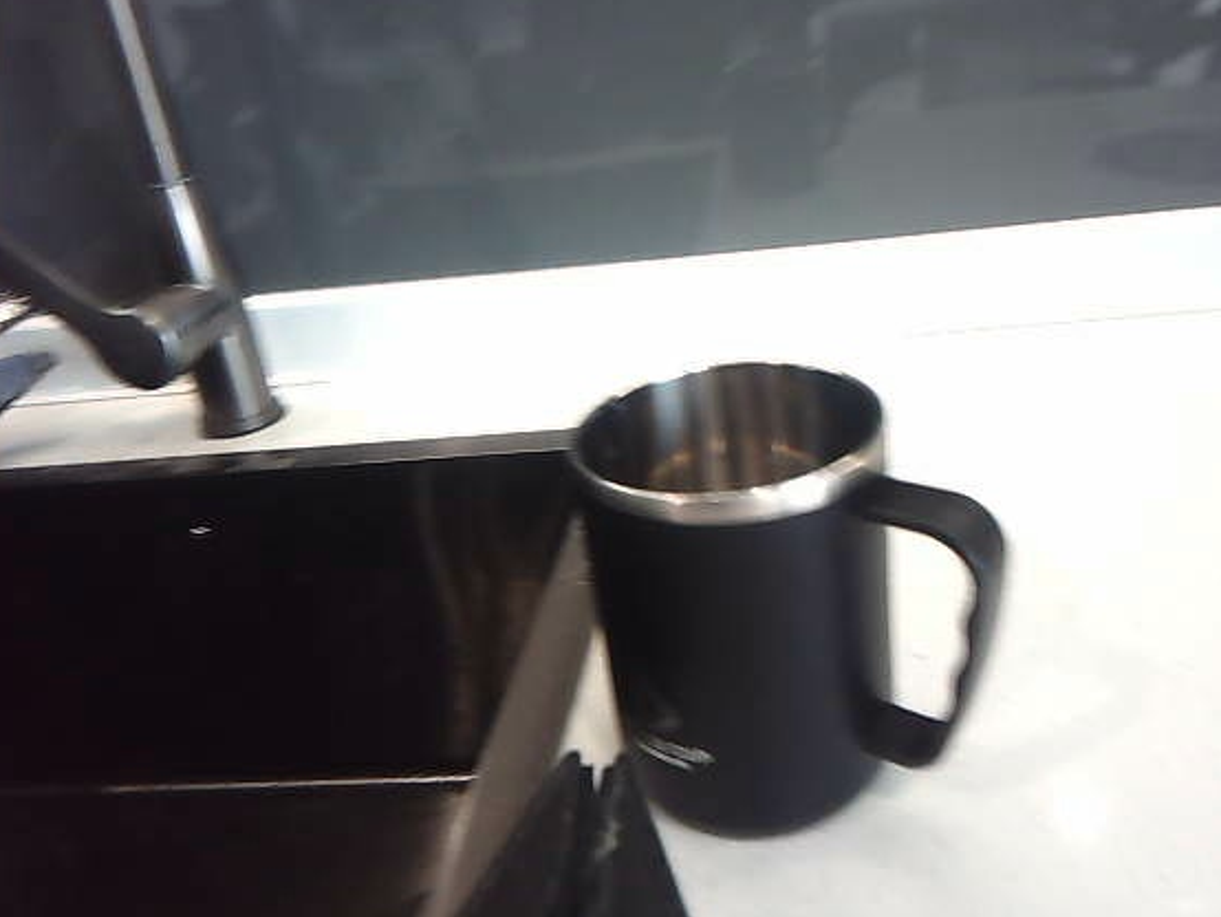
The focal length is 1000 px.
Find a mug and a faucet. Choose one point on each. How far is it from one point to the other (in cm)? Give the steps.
Mug: at (739, 499), depth: about 22.8 cm
Faucet: at (190, 327), depth: about 52.9 cm
Gap across the image: about 28.2 cm
Depth gap = 52.9 - 22.8 = 30.1 cm
Distance = sqrt(gap across the image^2 + depth gap^2) = sqrt(28.2^2 + 30.1^2) = 41.2 cm
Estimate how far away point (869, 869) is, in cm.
26.2
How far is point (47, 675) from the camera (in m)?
0.56
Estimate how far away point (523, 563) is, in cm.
51.5
